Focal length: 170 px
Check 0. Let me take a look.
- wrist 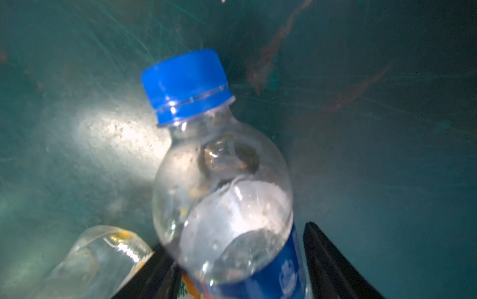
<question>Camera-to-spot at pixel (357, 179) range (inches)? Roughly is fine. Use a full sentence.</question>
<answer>Judging by eye, the spot at pixel (357, 179) is 4 in from the camera.</answer>
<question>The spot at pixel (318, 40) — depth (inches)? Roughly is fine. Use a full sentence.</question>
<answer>Along the camera's viewing axis, the spot at pixel (318, 40) is 3 in out.</answer>
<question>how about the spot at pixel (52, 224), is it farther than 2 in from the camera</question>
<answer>yes</answer>
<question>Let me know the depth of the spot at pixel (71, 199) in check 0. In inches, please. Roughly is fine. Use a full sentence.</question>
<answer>From the lens, the spot at pixel (71, 199) in check 0 is about 5 in away.</answer>
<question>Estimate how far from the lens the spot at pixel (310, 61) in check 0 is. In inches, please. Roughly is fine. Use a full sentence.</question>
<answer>The depth of the spot at pixel (310, 61) in check 0 is 3 in.</answer>
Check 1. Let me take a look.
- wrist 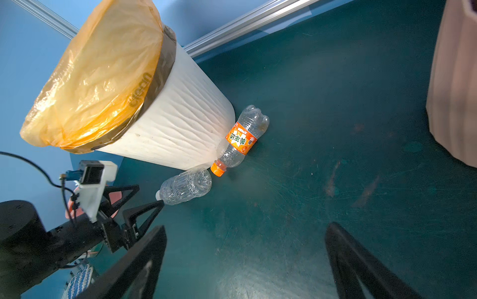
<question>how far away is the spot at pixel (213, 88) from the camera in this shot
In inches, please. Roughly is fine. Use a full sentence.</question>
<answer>The camera depth at the spot at pixel (213, 88) is 15 in.</answer>
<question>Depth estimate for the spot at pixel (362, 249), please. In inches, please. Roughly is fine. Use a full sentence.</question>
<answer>The spot at pixel (362, 249) is at a depth of 3 in.</answer>
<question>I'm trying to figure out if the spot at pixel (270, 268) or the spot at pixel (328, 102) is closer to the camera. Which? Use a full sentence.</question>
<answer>Of the spot at pixel (270, 268) and the spot at pixel (328, 102), the camera is closer to the spot at pixel (270, 268).</answer>
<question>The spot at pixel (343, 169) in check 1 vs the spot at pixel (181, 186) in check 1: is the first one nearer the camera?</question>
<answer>yes</answer>
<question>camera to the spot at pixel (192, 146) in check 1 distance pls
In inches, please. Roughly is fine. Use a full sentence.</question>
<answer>Relative to the camera, the spot at pixel (192, 146) in check 1 sits at a depth of 13 in.</answer>
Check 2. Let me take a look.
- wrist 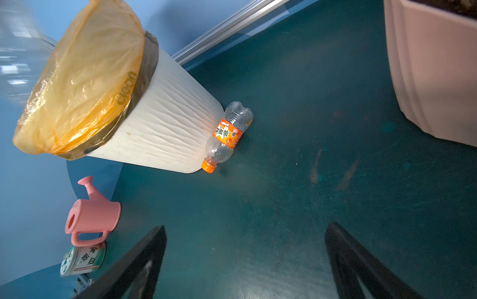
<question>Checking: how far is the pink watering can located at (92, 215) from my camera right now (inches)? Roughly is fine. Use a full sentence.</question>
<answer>In camera coordinates, the pink watering can located at (92, 215) has a depth of 21 in.</answer>
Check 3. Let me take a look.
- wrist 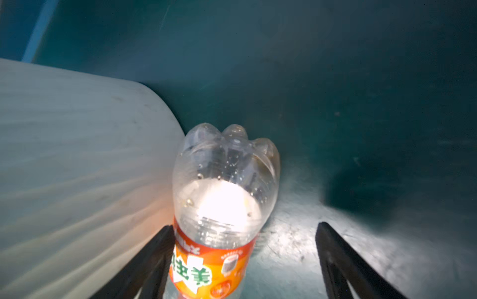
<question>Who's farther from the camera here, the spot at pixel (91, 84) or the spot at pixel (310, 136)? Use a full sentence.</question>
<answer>Between the spot at pixel (91, 84) and the spot at pixel (310, 136), the more distant from the lens is the spot at pixel (91, 84).</answer>
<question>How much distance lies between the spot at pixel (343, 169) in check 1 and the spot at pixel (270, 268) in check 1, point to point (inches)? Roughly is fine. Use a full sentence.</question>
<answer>The spot at pixel (343, 169) in check 1 and the spot at pixel (270, 268) in check 1 sit about 8 in from each other.</answer>
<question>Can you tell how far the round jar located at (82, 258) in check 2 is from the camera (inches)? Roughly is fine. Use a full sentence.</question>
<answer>The round jar located at (82, 258) in check 2 appears at a camera distance of 20 in.</answer>
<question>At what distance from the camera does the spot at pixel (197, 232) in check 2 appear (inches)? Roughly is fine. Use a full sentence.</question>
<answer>Relative to the camera, the spot at pixel (197, 232) in check 2 sits at a depth of 15 in.</answer>
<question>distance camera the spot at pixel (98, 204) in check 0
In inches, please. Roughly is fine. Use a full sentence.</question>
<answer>The camera sees the spot at pixel (98, 204) in check 0 at a depth of 5 in.</answer>
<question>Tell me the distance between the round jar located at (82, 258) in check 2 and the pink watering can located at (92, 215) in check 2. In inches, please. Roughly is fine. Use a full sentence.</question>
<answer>The estimated distance from the pink watering can located at (92, 215) in check 2 to the round jar located at (82, 258) in check 2 is 5 in.</answer>
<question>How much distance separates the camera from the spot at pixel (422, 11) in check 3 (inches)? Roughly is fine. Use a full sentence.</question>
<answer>The camera's distance to the spot at pixel (422, 11) in check 3 comes out to 3 in.</answer>
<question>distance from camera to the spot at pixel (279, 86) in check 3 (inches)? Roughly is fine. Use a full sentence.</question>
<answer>Looking through the camera, the spot at pixel (279, 86) in check 3 is about 4 in away.</answer>
